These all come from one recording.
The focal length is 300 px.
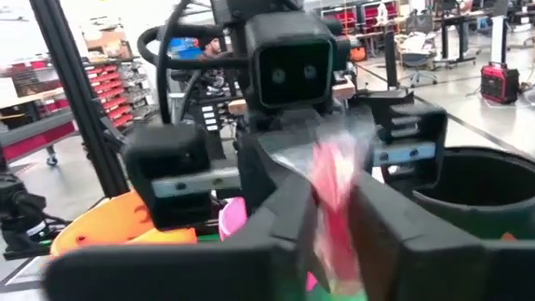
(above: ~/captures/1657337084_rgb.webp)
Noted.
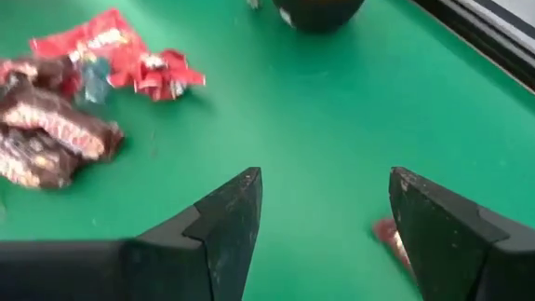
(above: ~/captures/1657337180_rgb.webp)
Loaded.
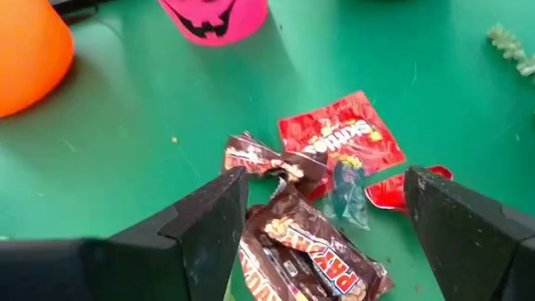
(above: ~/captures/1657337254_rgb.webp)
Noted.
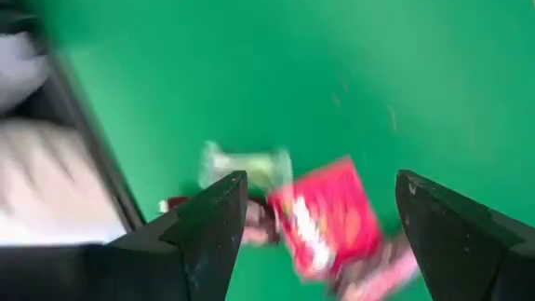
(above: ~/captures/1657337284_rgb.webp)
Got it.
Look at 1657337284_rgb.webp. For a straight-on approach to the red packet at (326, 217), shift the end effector 1.3 cm to the right and 9.3 cm down.
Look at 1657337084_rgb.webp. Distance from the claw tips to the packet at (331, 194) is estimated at 1.5 cm.
